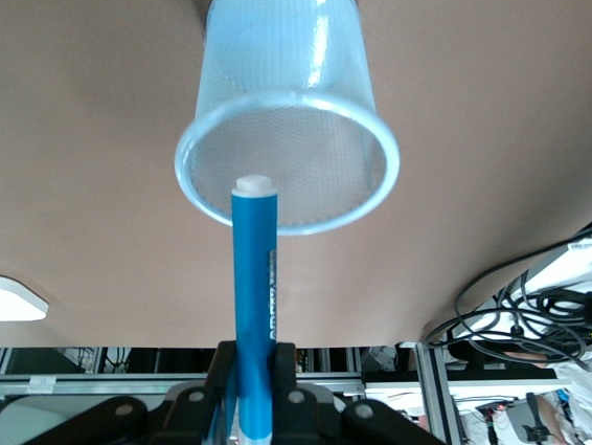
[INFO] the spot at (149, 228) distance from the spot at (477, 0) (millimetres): 309
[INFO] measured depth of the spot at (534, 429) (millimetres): 1585
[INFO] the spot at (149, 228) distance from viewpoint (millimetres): 375
